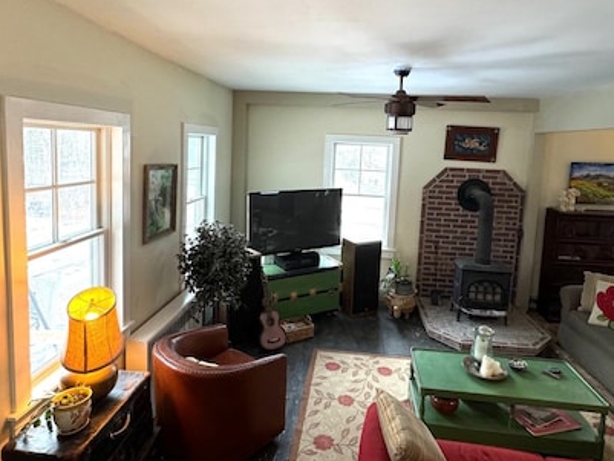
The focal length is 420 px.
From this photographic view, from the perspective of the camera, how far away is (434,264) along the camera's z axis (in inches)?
206

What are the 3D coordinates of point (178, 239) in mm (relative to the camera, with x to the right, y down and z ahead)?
(-1065, 59, 3553)

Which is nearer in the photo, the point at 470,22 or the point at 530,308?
the point at 470,22

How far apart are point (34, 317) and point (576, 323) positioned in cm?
415

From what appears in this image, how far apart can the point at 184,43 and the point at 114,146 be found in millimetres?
757

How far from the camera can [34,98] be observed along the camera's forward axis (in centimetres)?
176

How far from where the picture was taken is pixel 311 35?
2213 mm

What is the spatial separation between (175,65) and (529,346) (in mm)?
4067

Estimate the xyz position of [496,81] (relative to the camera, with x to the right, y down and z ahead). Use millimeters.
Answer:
(1646, -1292, 3499)

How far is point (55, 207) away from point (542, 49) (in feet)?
9.17

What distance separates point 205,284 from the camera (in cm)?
337

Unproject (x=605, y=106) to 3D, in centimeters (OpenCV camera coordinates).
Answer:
(258, -108, 350)

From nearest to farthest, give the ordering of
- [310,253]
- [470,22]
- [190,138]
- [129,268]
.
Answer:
[470,22]
[129,268]
[190,138]
[310,253]

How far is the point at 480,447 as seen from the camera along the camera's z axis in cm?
221

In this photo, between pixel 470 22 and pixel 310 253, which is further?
pixel 310 253

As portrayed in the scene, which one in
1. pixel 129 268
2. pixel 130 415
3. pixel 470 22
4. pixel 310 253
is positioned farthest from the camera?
pixel 310 253

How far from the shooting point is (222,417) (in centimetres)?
248

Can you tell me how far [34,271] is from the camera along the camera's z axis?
6.81 ft

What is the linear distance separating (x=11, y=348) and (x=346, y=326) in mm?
3280

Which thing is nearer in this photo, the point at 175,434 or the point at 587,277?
the point at 175,434

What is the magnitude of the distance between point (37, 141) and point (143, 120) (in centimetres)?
84

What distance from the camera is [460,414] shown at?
281 cm

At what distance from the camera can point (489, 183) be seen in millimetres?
4979
